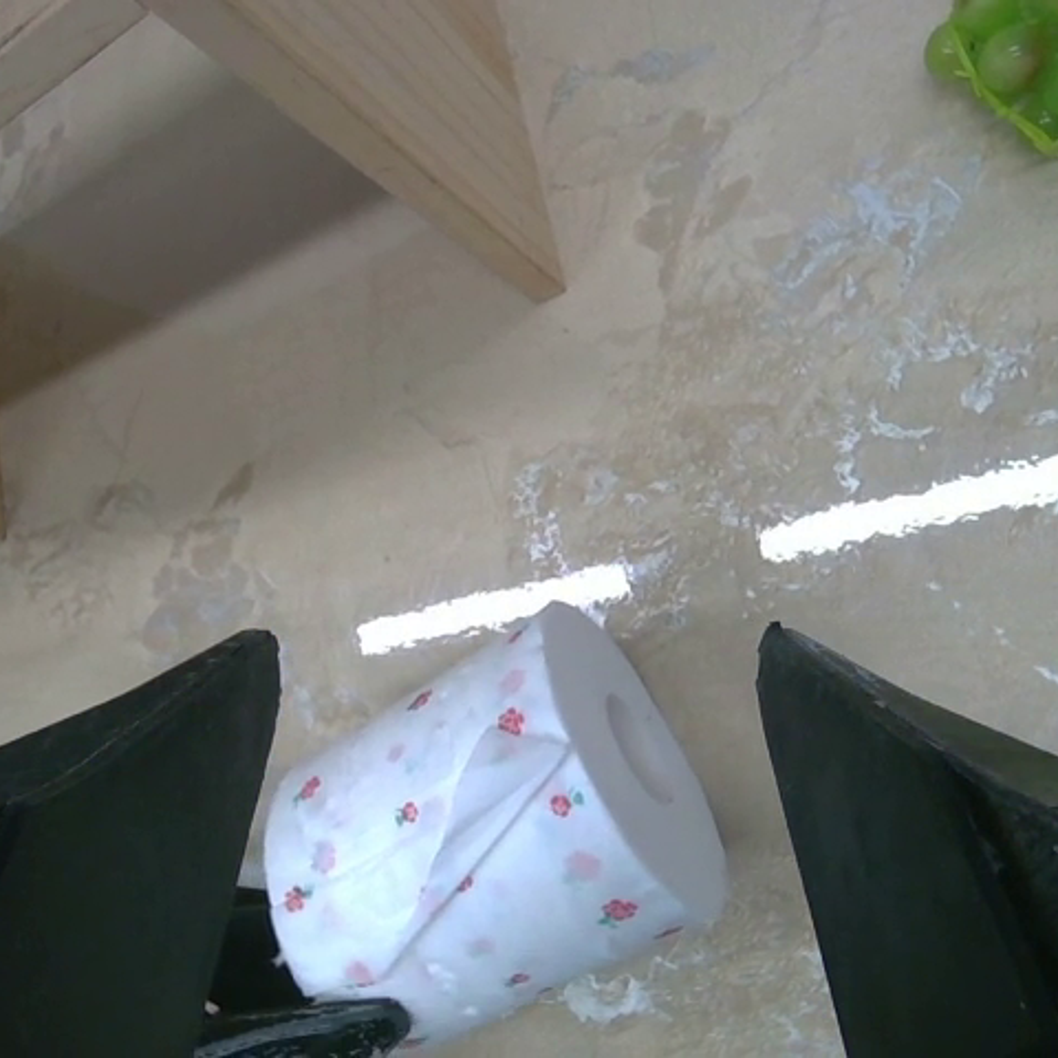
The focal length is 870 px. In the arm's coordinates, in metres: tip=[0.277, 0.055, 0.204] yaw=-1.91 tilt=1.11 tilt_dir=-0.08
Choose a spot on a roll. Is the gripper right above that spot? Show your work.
Roll: at (508, 836)
Where the gripper would land: (765, 668)
Error right in the image ≈ -0.052 m
Error up in the image ≈ -0.049 m
Image right, in the arm's axes = (cos(yaw), sin(yaw)) = (cos(-1.91), sin(-1.91)) = (-0.333, -0.943)
Image up, in the arm's axes = (-sin(yaw), cos(yaw)) = (0.943, -0.333)
Move = error right · image right + error up · image up = -0.052 · (-0.333, -0.943) + (-0.049) · (0.943, -0.333) = (-0.029, 0.065) m
Goal = tip + move = (0.277, 0.055) + (-0.029, 0.065) = (0.248, 0.120) m
Distance to move = √((-0.029)² + 0.065²) = 0.071 m
Lined up (within 0.02 m)? 0.071 ≥ 0.02, so no
